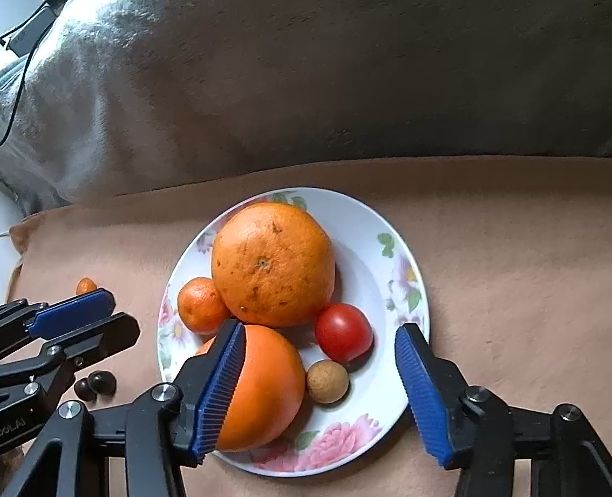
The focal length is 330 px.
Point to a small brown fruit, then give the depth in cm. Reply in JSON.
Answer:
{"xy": [326, 380], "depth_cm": 16.9}

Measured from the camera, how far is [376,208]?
0.702ft

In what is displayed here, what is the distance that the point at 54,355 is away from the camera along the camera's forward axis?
0.358 feet

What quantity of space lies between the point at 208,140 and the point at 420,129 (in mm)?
140

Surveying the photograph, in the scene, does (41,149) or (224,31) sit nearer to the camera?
(224,31)

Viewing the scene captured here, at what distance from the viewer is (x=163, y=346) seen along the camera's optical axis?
0.211 m

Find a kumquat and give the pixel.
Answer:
[87, 285]

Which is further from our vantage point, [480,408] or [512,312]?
[512,312]

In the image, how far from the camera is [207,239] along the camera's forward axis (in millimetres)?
233

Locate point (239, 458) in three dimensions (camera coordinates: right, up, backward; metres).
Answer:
(-0.040, -0.122, -0.163)

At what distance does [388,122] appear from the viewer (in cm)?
18.6

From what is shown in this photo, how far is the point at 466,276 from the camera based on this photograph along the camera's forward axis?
0.596 ft

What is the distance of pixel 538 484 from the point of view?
0.166 ft

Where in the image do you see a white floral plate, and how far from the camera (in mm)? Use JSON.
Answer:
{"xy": [369, 232], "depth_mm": 192}

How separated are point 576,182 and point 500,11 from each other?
0.130 meters

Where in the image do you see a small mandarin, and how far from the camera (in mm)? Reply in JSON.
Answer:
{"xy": [202, 304], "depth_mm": 196}

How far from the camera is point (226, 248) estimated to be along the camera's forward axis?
17.6 cm

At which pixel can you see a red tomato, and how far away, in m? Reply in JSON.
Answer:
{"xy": [342, 332], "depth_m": 0.172}

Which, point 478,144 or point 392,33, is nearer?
point 392,33

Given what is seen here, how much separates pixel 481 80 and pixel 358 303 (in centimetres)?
14.5

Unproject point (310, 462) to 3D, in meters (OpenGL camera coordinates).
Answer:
(0.001, -0.113, -0.151)

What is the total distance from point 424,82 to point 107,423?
195mm
